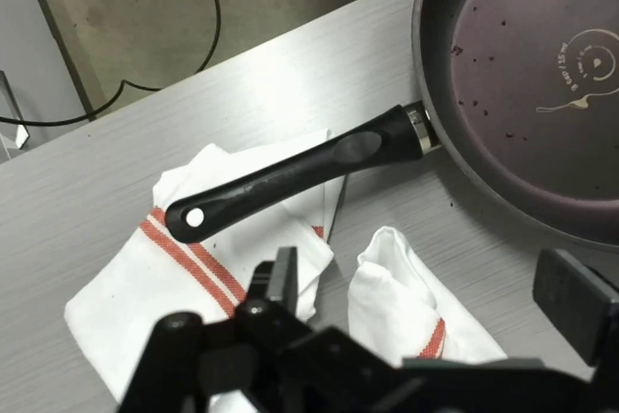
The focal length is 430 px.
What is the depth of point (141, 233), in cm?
35.6
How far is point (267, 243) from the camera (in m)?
0.337
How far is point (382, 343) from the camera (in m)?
0.305
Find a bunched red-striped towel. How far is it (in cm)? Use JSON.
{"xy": [409, 309], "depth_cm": 29.6}
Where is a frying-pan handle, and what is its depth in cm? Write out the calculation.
Location: (303, 174)
Endpoints: (166, 223), (430, 123)
Span in pixels = √((430 - 166)² + (223 - 123)²) = 282 px
Real span ≈ 19.4 cm
Depth = focal length · real span / span in pixels = 430 · 19.4 / 282 = 29.6 cm
